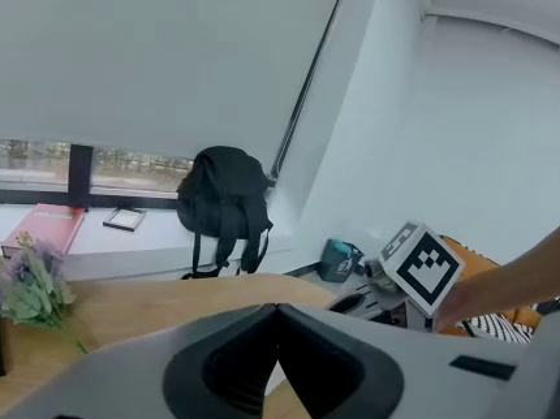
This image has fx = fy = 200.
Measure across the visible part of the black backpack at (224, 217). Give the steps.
Actual size ≈ 44.1 cm
Opposite edges: (219, 147), (228, 262)
Apparent size = √((228 - 219)² + (262 - 147)²) = 115 px
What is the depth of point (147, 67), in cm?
46.8
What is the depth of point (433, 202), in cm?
133.5
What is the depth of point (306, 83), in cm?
94.2
